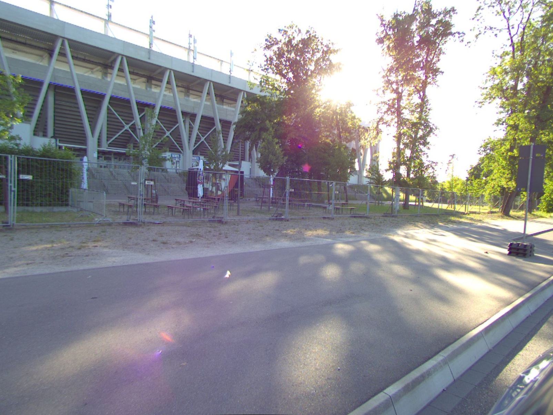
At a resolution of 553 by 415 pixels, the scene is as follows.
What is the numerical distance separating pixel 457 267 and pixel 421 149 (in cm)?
3005

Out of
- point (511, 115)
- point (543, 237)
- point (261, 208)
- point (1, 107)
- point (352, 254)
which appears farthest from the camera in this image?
point (511, 115)

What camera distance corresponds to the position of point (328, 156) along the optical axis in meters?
34.3

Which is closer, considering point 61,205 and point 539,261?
point 539,261

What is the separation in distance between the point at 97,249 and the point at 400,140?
98.3ft

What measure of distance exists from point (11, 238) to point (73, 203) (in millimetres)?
7437

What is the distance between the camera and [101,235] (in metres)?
8.71

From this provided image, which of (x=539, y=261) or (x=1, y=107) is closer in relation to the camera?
(x=539, y=261)

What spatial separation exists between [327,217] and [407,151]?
676 inches

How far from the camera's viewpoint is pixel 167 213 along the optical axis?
54.0 feet

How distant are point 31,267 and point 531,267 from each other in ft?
31.5

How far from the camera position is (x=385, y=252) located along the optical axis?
338 inches

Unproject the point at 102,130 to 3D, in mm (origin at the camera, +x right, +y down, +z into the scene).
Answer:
(-29661, -12599, 56432)

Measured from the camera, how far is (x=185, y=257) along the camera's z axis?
685cm

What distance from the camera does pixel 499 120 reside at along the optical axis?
112 feet

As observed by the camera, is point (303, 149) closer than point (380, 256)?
No

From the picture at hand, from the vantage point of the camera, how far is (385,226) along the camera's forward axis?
50.3 feet

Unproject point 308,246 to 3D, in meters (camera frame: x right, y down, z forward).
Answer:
(0.82, 0.98, 9.06)

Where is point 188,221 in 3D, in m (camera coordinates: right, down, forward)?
(-3.47, 0.53, 13.38)

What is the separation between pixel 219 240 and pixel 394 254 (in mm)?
4424

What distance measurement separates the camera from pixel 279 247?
8.55m

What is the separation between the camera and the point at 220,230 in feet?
36.8

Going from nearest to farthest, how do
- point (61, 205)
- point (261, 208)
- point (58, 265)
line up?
point (58, 265)
point (61, 205)
point (261, 208)
